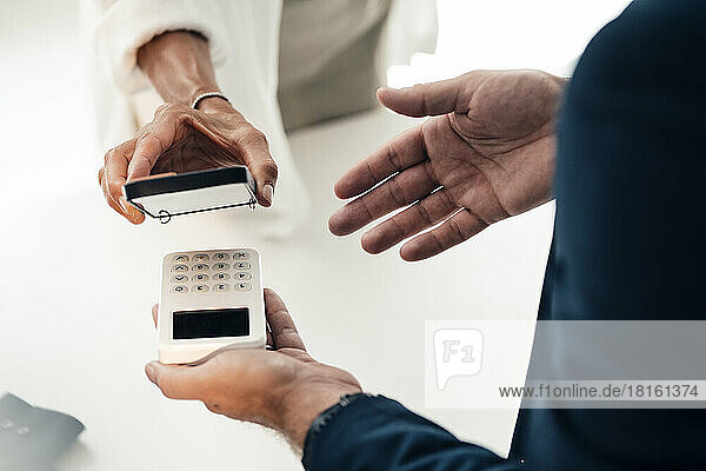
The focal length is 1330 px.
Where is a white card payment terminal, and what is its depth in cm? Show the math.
Location: (210, 304)
Opposite edges: (160, 360), (254, 251)
Span in pixels = √((254 - 160)² + (360 - 251)²) = 144 px
Physical span ≈ 9.7 cm
Depth = focal length × physical span / span in pixels = 1330 × 9.7 / 144 = 89.6 cm
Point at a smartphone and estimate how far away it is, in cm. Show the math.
Location: (192, 192)
Opposite edges: (125, 198), (254, 185)
Span in pixels = √((254 - 125)² + (198 - 185)²) = 130 px
Physical span ≈ 8.5 cm
Depth = focal length × physical span / span in pixels = 1330 × 8.5 / 130 = 87.0 cm
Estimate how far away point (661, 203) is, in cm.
68.4
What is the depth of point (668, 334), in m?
0.716
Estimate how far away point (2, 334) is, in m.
1.209
